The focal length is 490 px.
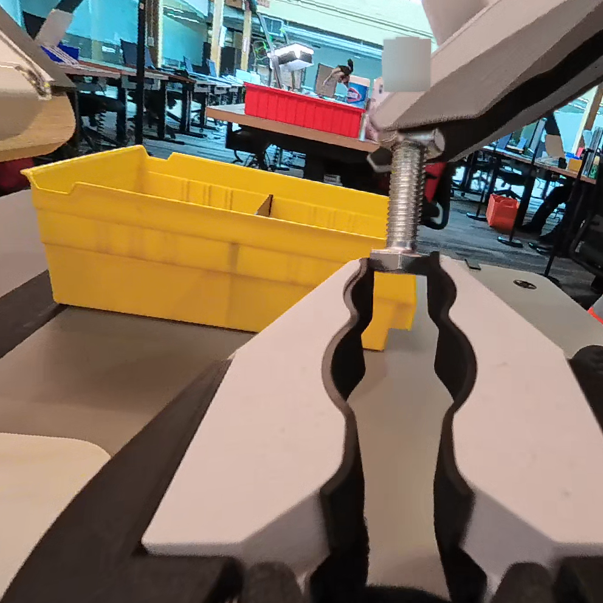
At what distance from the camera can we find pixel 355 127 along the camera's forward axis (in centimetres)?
177.7

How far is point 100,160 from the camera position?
488mm

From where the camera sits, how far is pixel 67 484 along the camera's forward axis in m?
0.257

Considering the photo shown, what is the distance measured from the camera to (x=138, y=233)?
15.55 inches

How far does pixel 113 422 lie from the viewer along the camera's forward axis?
12.12 inches

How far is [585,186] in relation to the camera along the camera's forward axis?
3.423 m

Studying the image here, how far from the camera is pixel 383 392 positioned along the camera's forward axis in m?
0.365

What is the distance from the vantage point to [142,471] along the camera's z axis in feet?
0.257

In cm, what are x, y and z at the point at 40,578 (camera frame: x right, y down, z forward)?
(-3.0, 3.4, 6.6)

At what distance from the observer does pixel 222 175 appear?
0.575 metres

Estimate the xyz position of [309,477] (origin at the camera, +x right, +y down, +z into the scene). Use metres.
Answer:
(0.002, 0.026, 0.072)
